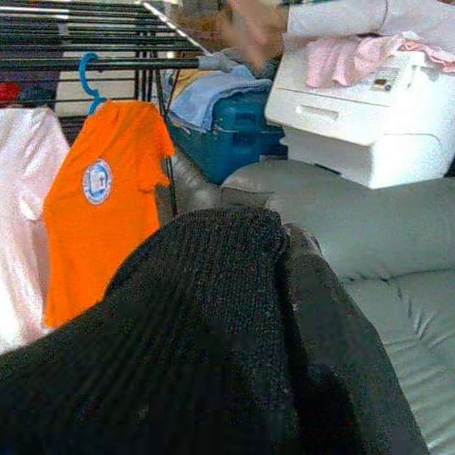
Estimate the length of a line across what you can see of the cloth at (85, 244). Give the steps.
Actual size ≈ 45.3 cm
Edges: (47, 322), (155, 106)
Apparent size = √((155 - 47)² + (322 - 106)²) = 241 px
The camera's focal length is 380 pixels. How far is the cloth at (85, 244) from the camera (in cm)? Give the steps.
Distance = focal length × actual size / apparent size = 380 × 45.3 / 241 = 71.4 cm
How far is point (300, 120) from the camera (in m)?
0.88
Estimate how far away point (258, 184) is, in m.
0.86
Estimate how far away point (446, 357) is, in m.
0.65
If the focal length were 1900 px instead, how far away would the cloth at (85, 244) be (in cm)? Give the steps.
Distance = focal length × actual size / apparent size = 1900 × 45.3 / 241 = 357.1 cm
